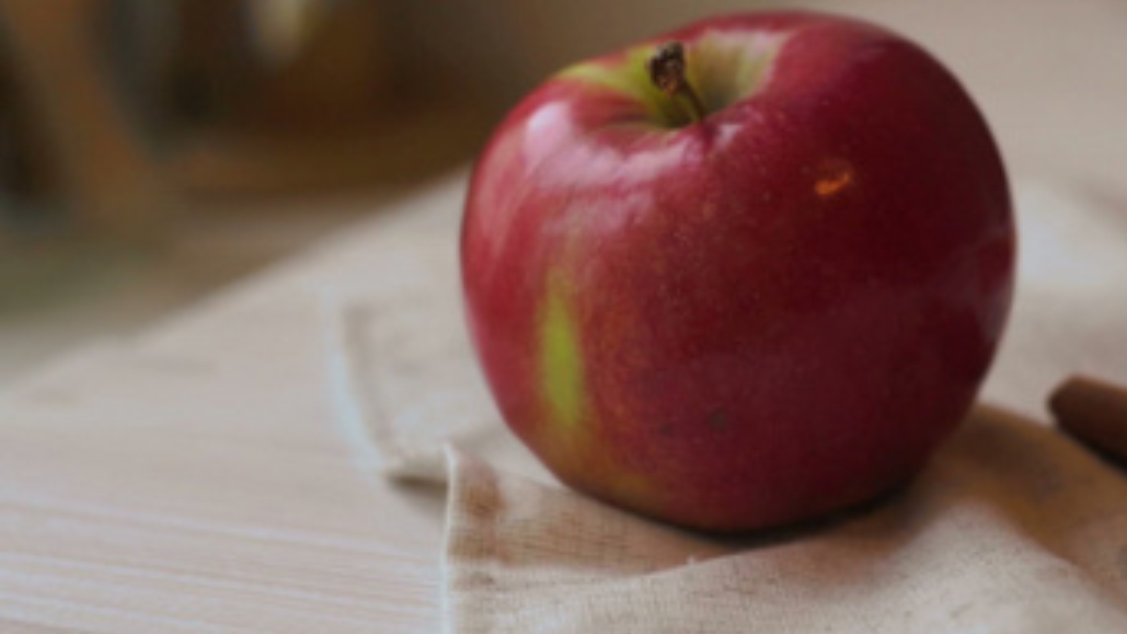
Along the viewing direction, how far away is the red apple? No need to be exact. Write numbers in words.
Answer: Three hundred ninety millimetres.
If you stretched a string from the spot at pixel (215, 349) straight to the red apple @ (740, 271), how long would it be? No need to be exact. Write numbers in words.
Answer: One hundred forty-one millimetres.
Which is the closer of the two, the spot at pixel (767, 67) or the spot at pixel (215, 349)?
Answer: The spot at pixel (767, 67).
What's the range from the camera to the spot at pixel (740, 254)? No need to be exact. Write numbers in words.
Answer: Three hundred ninety millimetres.
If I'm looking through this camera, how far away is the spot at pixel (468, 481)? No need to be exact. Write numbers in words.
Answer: Four hundred twelve millimetres.
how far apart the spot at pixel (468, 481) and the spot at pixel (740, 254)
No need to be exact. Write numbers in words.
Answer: Fifty-six millimetres.
